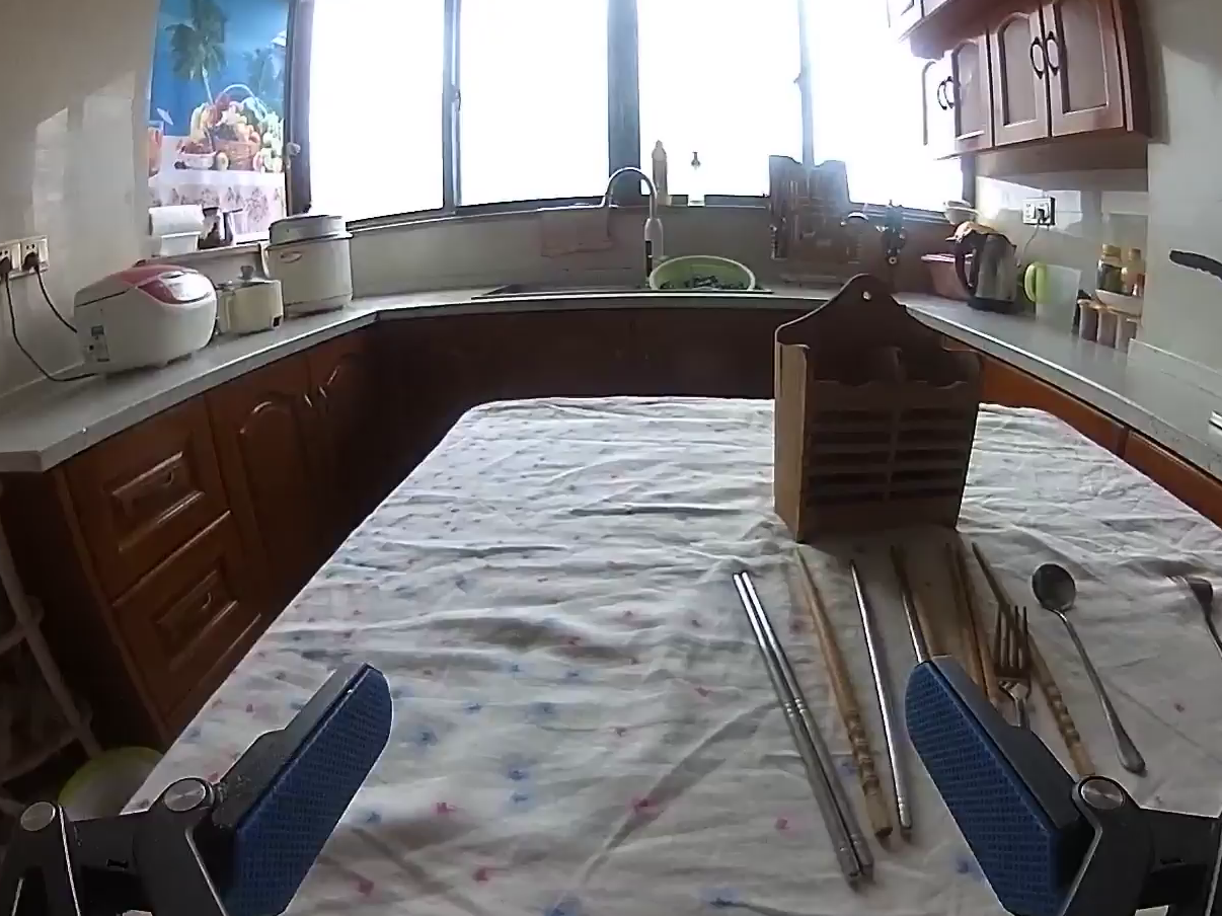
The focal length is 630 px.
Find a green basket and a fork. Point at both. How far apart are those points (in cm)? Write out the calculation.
Green basket: at (715, 268), depth ≈ 182.8 cm
Fork: at (1014, 661), depth ≈ 29.4 cm
Offset in the image plane ≈ 75.5 cm
Depth offset = 182.8 − 29.4 = 153.4 cm
Total distance = √(offset in the image plane² + depth offset²) = √(75.5² + 153.4²) = 171.0 cm
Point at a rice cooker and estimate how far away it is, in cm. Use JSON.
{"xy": [153, 313], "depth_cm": 91.7}
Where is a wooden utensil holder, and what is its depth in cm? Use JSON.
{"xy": [873, 391], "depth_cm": 40.4}
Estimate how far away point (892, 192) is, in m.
2.016
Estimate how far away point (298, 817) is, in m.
0.071
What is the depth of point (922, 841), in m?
0.200
